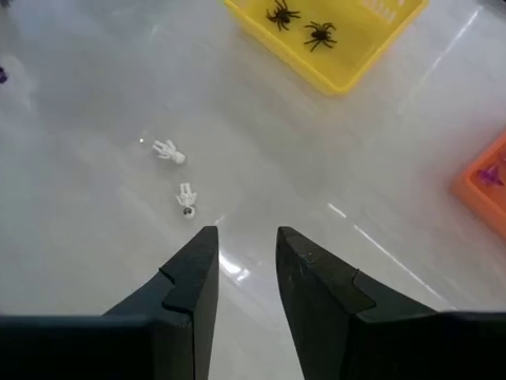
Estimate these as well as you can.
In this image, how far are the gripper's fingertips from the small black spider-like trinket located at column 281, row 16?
It's 309 millimeters.
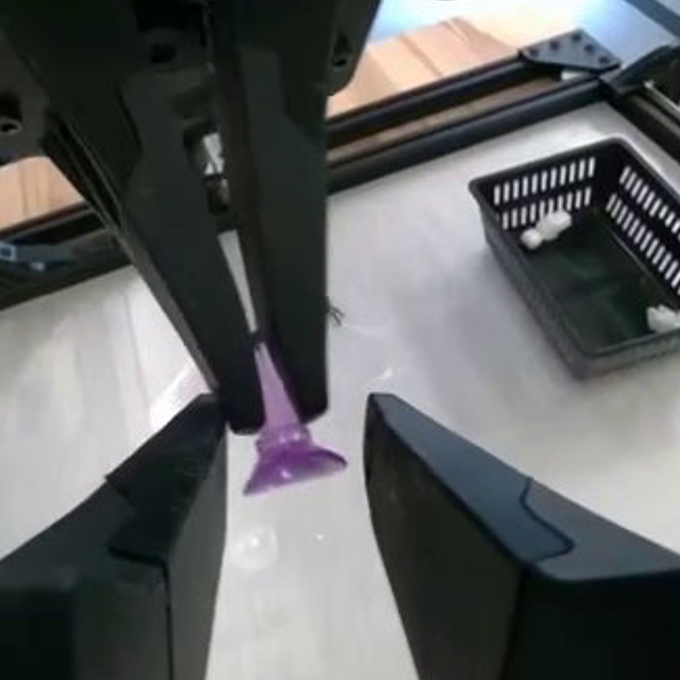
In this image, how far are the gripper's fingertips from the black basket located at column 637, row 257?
It's 436 millimeters.
